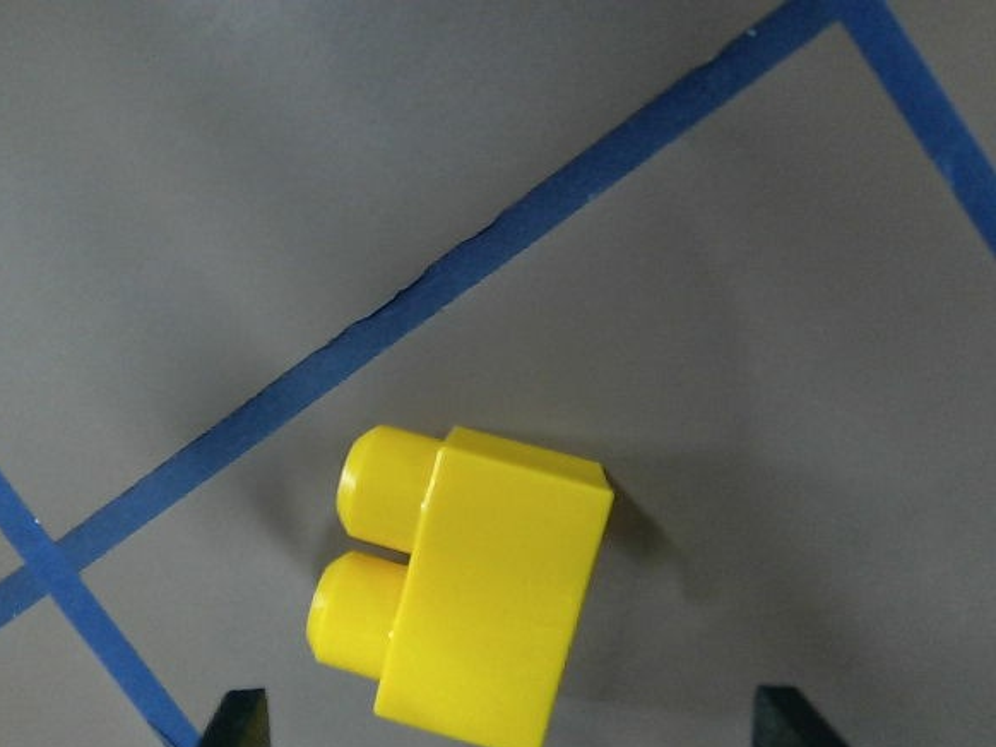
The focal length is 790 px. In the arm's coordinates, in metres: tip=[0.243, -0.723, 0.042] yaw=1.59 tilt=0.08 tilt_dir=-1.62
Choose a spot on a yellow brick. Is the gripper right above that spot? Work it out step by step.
Yellow brick: at (474, 590)
Going straight down, the gripper lands at: (515, 679)
Error right in the picture ≈ -0.009 m
Error up in the picture ≈ 0.019 m
Picture right, in the arm's axes = (cos(yaw), sin(yaw)) = (cos(1.59), sin(1.59)) = (-0.019, 1.000)
Picture up, in the arm's axes = (-sin(yaw), cos(yaw)) = (-1.000, -0.019)
Move = error right × picture right + error up × picture up = -0.009 × (-0.019, 1.000) + 0.019 × (-1.000, -0.019) = (-0.019, -0.009) m
Target = tip + move = (0.243, -0.723) + (-0.019, -0.009) = (0.224, -0.732) m
Distance to move = √((-0.019)² + (-0.009)²) = 0.021 m
Lined up (within 0.02 m)? 0.021 ≥ 0.02, so no
